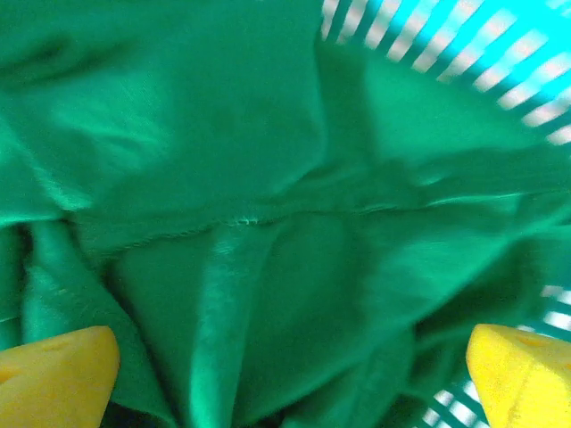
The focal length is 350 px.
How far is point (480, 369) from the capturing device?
0.291 ft

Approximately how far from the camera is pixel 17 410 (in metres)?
0.062

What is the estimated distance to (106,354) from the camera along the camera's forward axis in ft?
0.295

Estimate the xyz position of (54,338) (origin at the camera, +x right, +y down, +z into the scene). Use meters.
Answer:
(-0.056, 0.030, 0.084)

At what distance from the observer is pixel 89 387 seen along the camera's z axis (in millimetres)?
83

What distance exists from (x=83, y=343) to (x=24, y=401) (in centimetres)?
1.8

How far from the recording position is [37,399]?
0.220ft

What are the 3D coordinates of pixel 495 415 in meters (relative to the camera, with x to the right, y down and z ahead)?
(0.050, 0.048, 0.083)

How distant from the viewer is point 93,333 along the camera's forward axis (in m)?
0.086

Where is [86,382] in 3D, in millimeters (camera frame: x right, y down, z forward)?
(-47, 40, 82)

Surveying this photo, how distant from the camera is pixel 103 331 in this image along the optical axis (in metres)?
0.090

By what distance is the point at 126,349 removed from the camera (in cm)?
10.6

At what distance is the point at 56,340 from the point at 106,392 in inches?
0.78

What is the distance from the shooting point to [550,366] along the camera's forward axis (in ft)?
0.221
